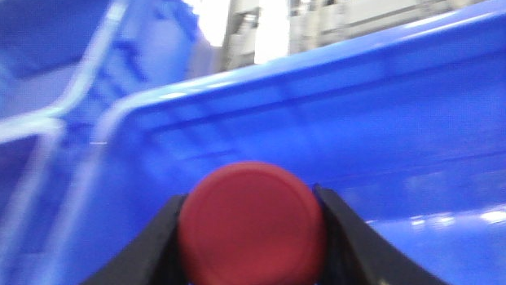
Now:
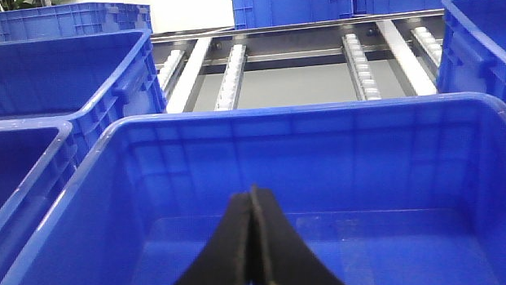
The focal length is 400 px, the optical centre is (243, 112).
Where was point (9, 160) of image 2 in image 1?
[15, 169]
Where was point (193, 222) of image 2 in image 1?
hidden
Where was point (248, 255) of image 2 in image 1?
on the gripper
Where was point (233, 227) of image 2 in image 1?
on the gripper
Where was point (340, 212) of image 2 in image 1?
[478, 162]
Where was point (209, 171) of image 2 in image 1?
[266, 145]
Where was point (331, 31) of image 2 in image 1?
out of view
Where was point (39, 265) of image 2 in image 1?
out of view
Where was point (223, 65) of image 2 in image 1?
out of view
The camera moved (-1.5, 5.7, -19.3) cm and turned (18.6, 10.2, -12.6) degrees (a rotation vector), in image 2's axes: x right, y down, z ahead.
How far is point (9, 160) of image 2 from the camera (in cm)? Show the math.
In image 1: (15, 169)
Lens distortion: small
Without the rotation = (15, 169) rotated by (-18.6, -10.2, 12.6) degrees = (-145, 256)
Parallax in x = -145 - 9 = -154 px
Pixels from centre = -145 - 243 = -388 px
Depth = (focal length * move right - pixels from centre * move ahead) / parallax = (400 * (-1.5) - (-388) * (-19.3)) / (-154) = (-600 - 7488.4) / (-154) = -8088.4 / (-154) = 52.5 cm
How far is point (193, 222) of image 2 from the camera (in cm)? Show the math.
In image 1: hidden, so can't triangulate
Estimated depth ≈ 54.3 cm
